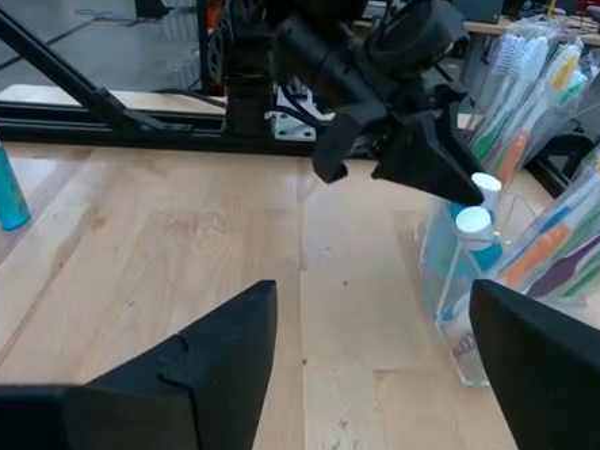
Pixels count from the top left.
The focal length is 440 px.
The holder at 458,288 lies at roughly 0.292m from the camera.
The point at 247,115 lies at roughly 0.518m from the camera.
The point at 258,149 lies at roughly 0.532m from the camera.
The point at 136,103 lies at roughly 0.614m from the camera.
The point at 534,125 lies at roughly 0.303m from the camera.
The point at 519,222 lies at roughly 0.445m from the camera.
